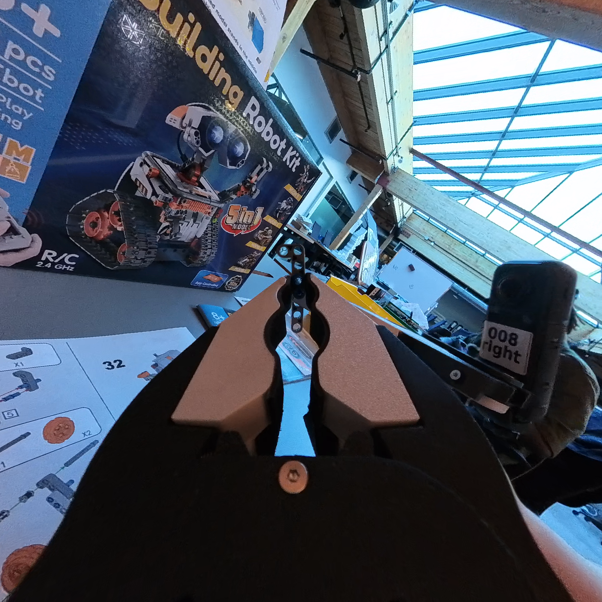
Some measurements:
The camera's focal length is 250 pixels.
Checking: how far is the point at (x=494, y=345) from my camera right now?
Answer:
19.4 centimetres or so.
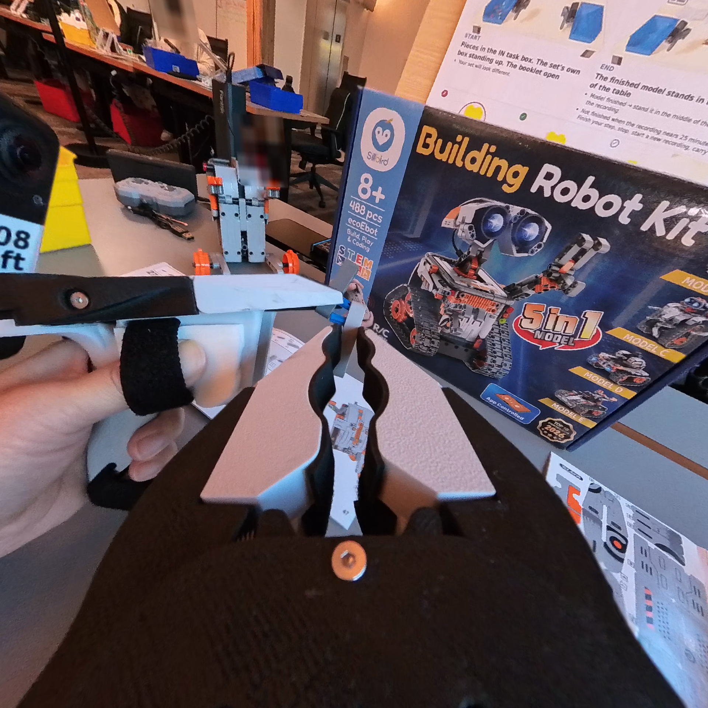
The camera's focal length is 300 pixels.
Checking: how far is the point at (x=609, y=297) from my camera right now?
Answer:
21.9 centimetres or so.
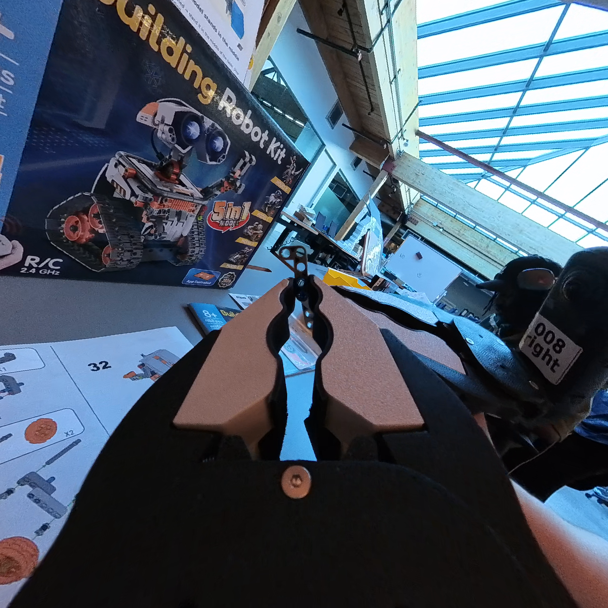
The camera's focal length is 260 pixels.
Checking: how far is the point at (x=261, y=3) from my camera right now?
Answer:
34.2 centimetres or so.
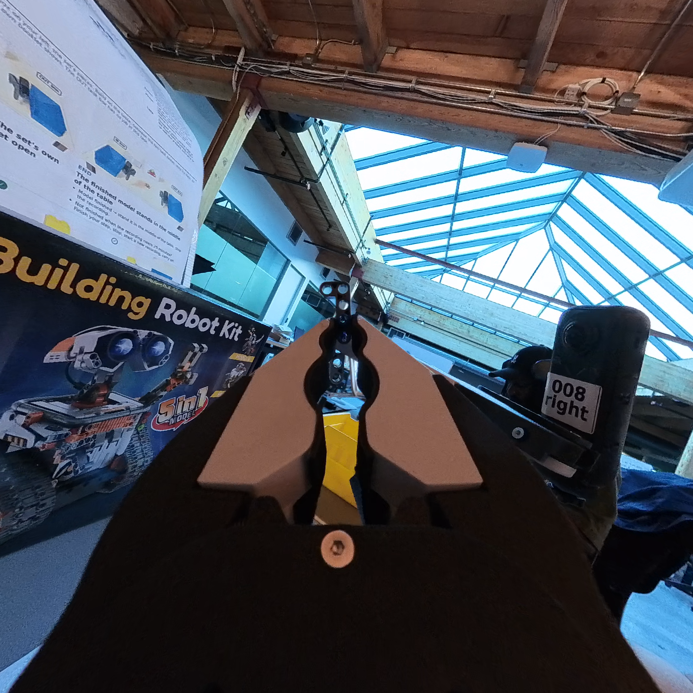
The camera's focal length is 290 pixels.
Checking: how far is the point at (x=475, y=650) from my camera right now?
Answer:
4.0 centimetres or so.
